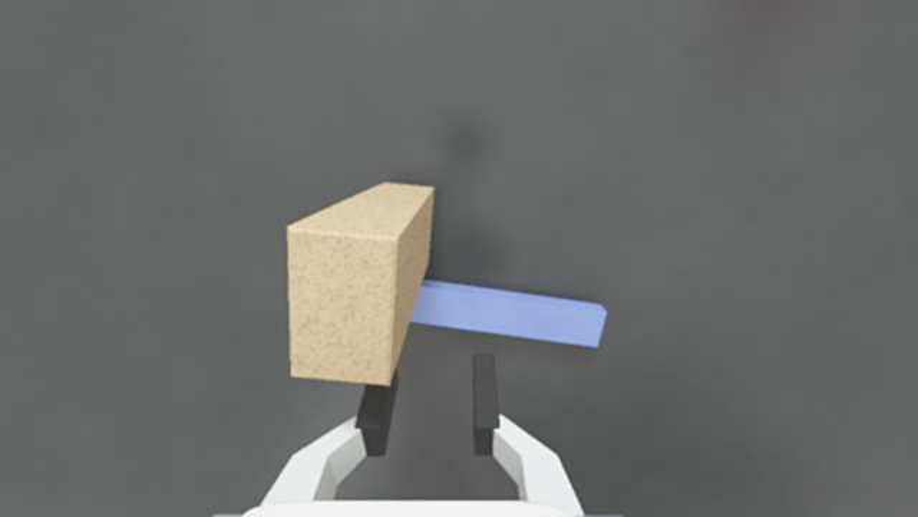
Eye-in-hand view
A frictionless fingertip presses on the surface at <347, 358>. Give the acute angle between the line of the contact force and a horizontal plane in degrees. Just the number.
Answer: 90
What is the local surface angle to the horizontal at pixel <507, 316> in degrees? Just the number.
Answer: 0
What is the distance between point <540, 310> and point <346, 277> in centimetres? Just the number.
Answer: 13
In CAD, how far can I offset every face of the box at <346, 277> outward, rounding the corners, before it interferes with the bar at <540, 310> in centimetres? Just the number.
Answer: 1
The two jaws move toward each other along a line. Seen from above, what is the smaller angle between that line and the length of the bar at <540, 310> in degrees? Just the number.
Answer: 9
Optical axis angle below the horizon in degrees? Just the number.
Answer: 74
